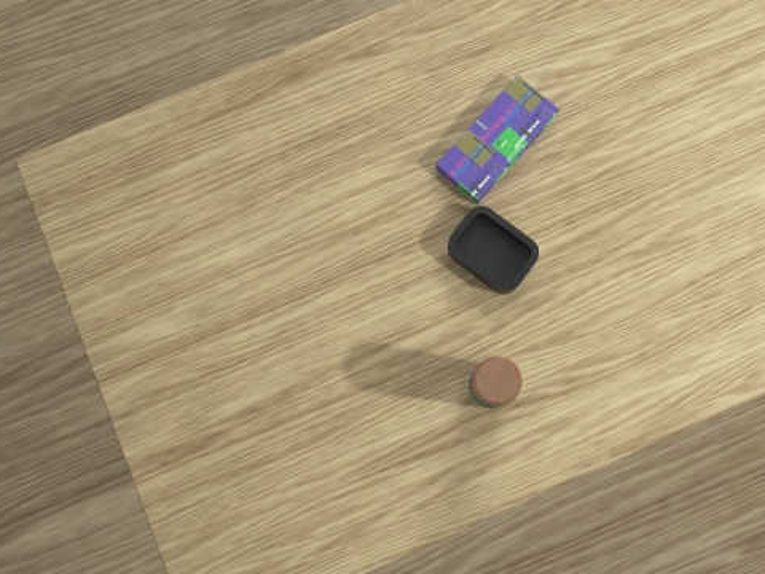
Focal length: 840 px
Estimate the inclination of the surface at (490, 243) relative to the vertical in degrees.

90

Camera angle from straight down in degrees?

10

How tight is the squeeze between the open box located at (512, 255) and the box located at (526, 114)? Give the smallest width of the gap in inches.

0.4

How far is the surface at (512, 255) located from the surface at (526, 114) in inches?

7.1

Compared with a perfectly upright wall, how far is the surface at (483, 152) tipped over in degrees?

90

